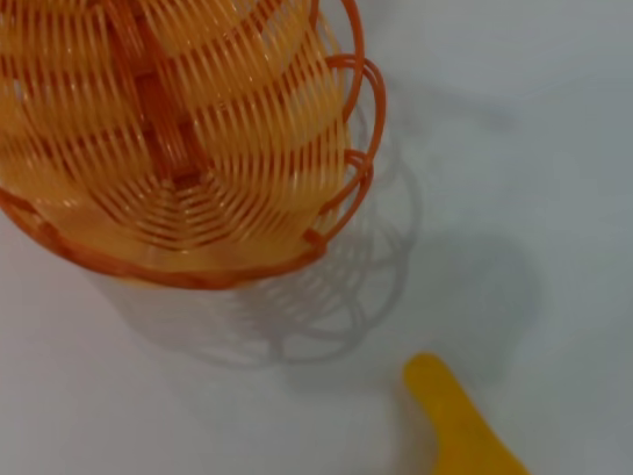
- hey which is further back, the surface at [474, 188] or the surface at [204, 251]
- the surface at [474, 188]
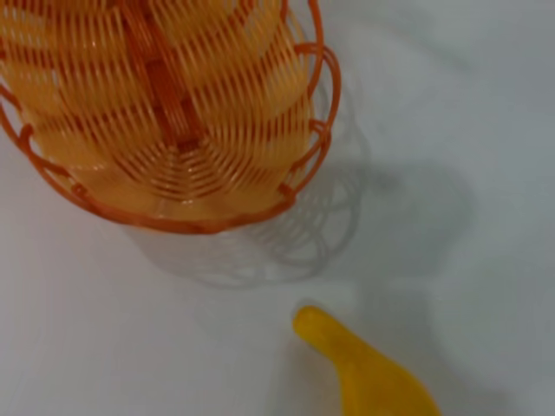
- hey which is further back, the surface at [461, 150] or the surface at [9, 321]
- the surface at [461, 150]
